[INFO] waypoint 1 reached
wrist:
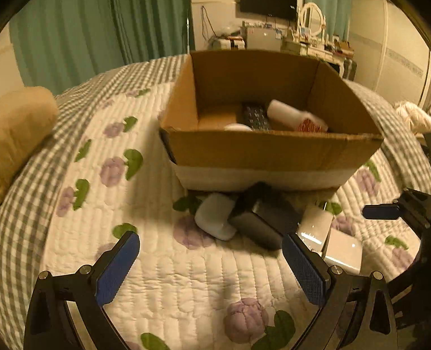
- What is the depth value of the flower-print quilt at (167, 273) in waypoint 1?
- approximately 5.6 inches
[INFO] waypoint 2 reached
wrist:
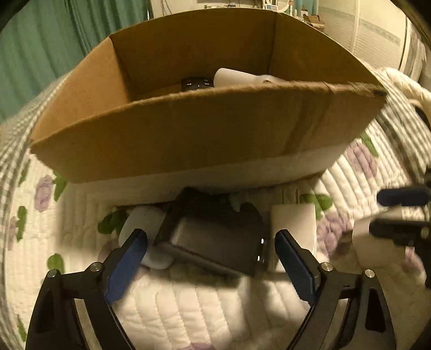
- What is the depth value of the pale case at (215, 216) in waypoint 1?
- approximately 7.0 inches
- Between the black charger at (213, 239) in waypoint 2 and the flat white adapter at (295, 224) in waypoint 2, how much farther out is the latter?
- approximately 0.9 inches
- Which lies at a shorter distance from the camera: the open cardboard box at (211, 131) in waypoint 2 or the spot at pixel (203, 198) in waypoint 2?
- the open cardboard box at (211, 131) in waypoint 2
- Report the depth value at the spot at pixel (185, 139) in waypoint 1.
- approximately 5.0 inches
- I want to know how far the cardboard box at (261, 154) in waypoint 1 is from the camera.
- approximately 5.4 inches
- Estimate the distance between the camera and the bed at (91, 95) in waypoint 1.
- approximately 14.2 inches
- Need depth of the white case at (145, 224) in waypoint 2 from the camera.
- approximately 4.8 inches
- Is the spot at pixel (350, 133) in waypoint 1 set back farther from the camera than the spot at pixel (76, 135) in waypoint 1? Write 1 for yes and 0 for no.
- 0
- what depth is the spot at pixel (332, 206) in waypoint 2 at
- approximately 5.4 inches
